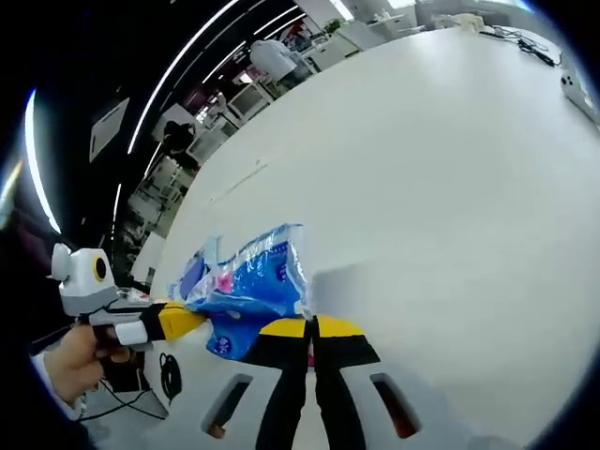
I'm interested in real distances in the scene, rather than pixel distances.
Tell me the distance between the spot at pixel 429,237 and the spot at pixel 446,103.

Approx. 21.4 cm.

Tell me the distance from the viewpoint to the spot at pixel 346,194.

Approx. 21.6 cm.

What's the length of the vector from the spot at pixel 163,351 to the spot at pixel 173,275?

Approx. 22.5 cm.

Where along the depth axis is the spot at pixel 173,275, counting from the camera?

Approx. 46.2 cm.

Which is closest to the camera between the spot at pixel 435,309 and the spot at pixel 163,351?

The spot at pixel 435,309.

Figure out whether the spot at pixel 157,321 or the spot at pixel 446,103 is nearer the camera.

The spot at pixel 157,321.

